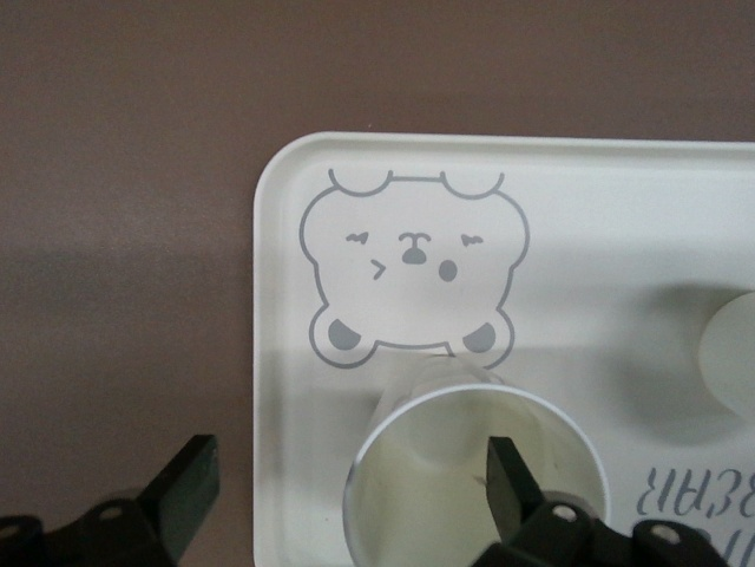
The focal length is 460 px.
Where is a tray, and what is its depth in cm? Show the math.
Position in the image: (572, 265)
Edges: (254, 350), (695, 350)
Apparent size = 695 − 254 = 441 px
Actual size ≈ 20.3 cm
Depth = focal length × actual size / apparent size = 460 × 20.3 / 441 = 21.2 cm
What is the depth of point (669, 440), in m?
0.21
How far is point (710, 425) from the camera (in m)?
0.21
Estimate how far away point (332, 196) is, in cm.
20.6
